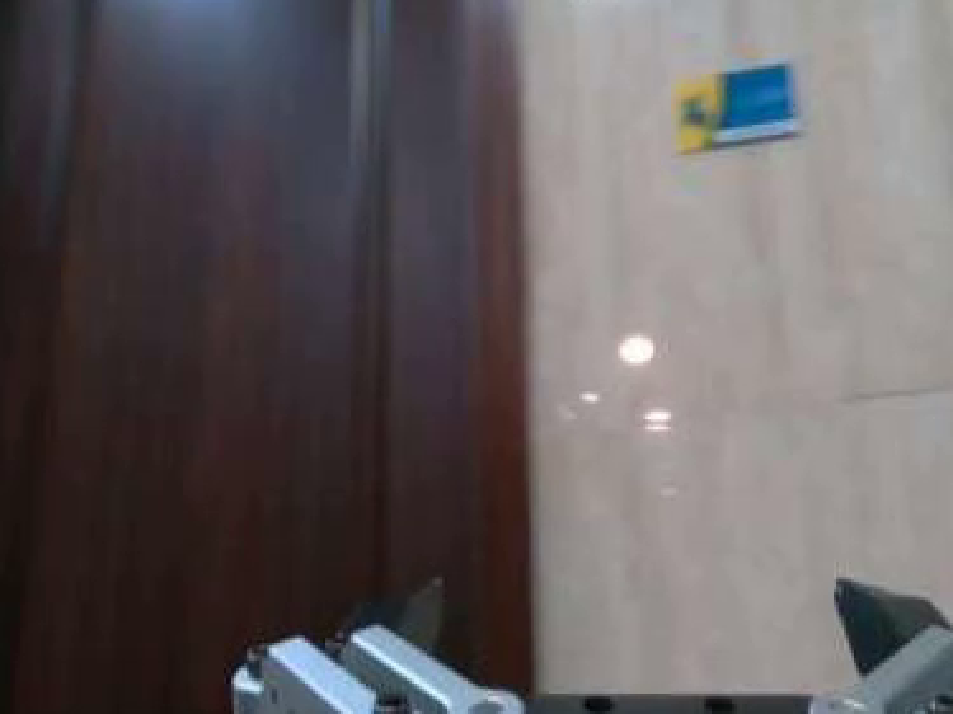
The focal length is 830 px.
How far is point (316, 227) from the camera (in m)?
0.933
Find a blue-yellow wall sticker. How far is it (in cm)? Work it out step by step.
Pixel: (728, 107)
Edge pixels: (677, 117), (793, 99)
Apparent size = √((793 - 677)² + (117 - 99)²) = 117 px
Real size ≈ 11.3 cm
Depth = focal length × real size / apparent size = 830 × 11.3 / 117 = 80.2 cm
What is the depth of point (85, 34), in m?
1.032
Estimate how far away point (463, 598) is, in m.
0.806
